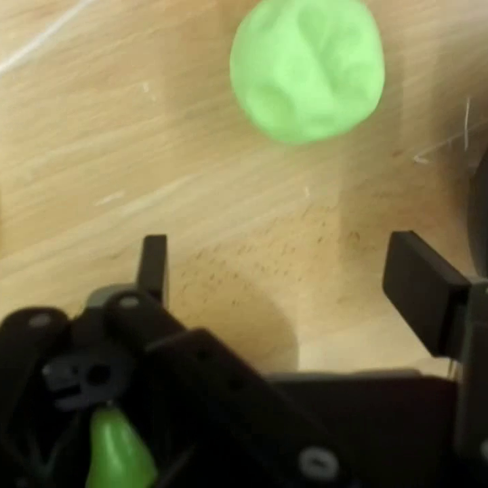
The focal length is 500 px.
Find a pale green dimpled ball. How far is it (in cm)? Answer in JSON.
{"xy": [306, 58], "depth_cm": 22.2}
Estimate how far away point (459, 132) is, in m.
0.258
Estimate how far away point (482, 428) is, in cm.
7.3
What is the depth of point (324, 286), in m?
0.286
